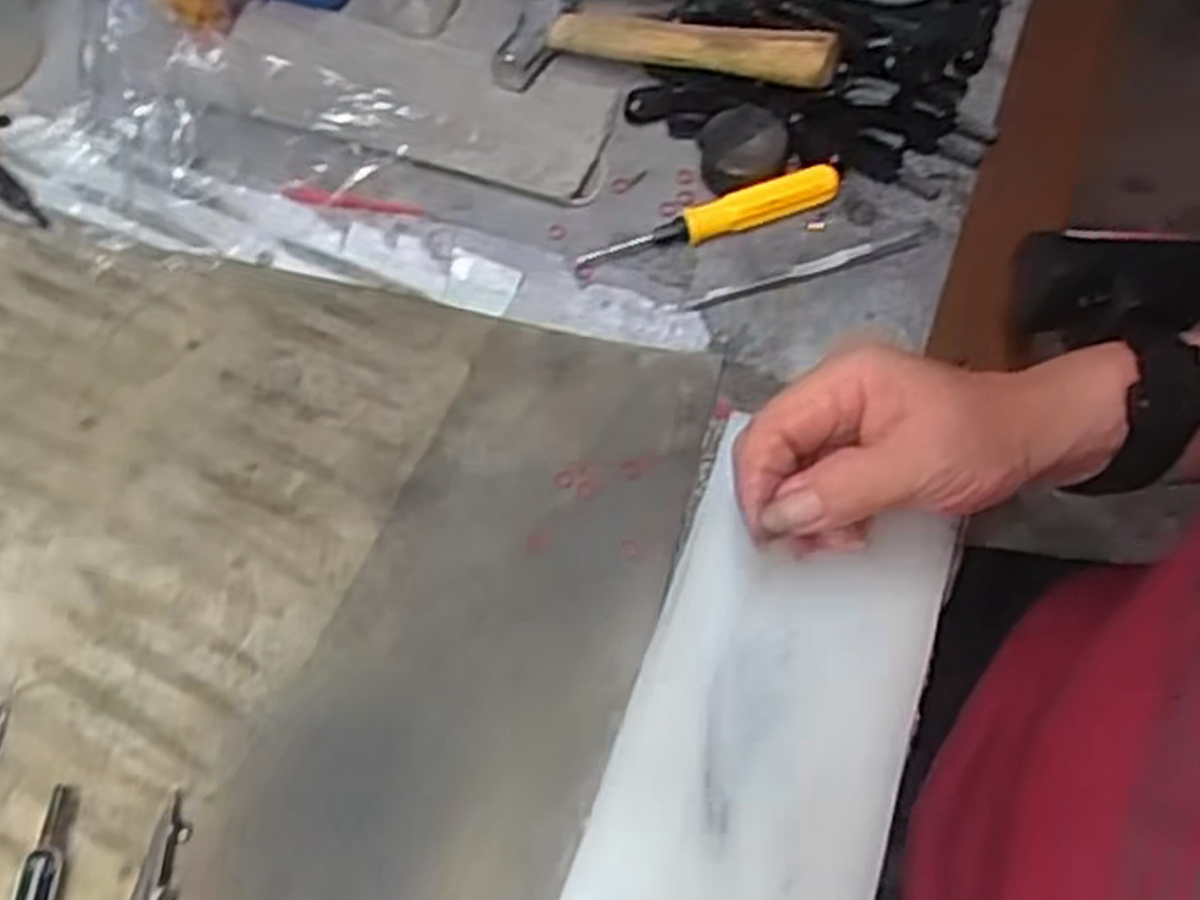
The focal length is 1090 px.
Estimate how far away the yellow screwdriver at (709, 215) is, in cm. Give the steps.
Opposite edges: (575, 267), (841, 177)
Actual span across the line of sight: about 12.2 cm
Span in pixels = sqrt((841 - 575)^2 + (267 - 177)^2) = 281 px
Distance = focal length * actual span / span in pixels = 1090 * 12.2 / 281 = 47.3 cm
